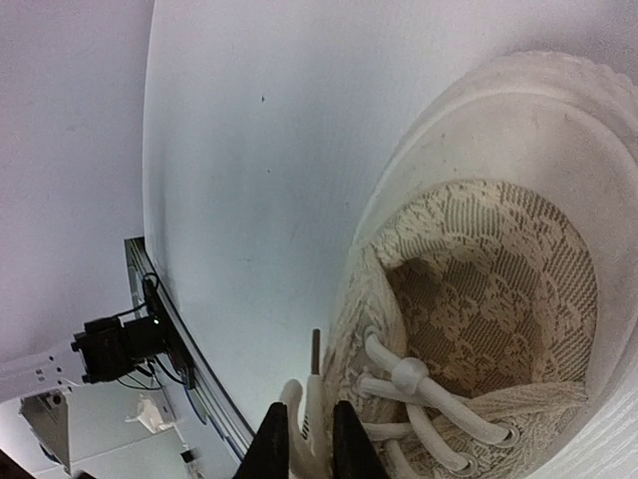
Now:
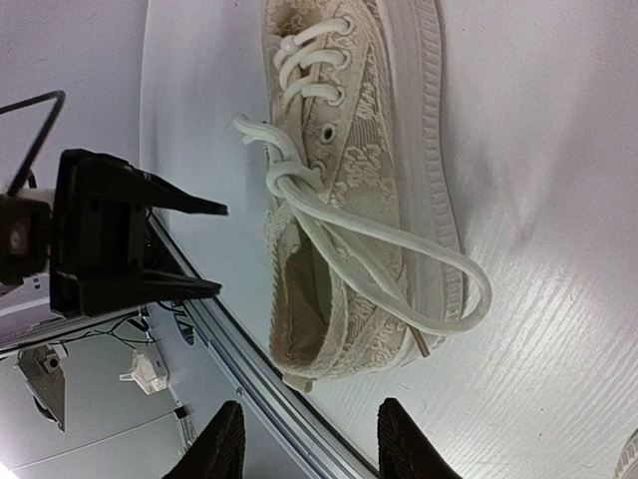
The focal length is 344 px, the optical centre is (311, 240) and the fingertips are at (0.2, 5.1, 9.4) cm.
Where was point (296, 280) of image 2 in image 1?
out of view
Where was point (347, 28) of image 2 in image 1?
[505, 440]
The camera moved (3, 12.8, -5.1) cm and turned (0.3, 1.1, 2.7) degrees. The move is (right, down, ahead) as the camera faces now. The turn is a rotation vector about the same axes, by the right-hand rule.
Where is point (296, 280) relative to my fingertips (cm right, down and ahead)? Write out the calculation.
Match in image 1: out of view, so can't triangulate
Estimated depth ≈ 15.3 cm
Right of the camera = (x - centre x) × depth / focal length = (296 - 311) × 15.3 / 344 = -0.7 cm
Down from the camera = (y - centre y) × depth / focal length = (280 - 240) × 15.3 / 344 = 1.8 cm
From the fingertips = (right, down, depth) - fingertips = (-0.7, 1.8, 15.3) - (0.2, 5.1, 9.4) = (-0.9, -3.3, 5.9) cm
Between the fingers? no
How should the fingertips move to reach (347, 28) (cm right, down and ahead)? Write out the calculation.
Match in image 1: (505, 440)
Lens distortion: too large to triangulate
Estimated depth ≈ 12.1 cm
Right of the camera ≈ 1.4 cm
Down from the camera ≈ -8.6 cm
From the fingertips = (right, down, depth) - fingertips = (1.4, -8.6, 12.1) - (0.2, 5.1, 9.4) = (1.2, -13.7, 2.7) cm
Between the fingers? no
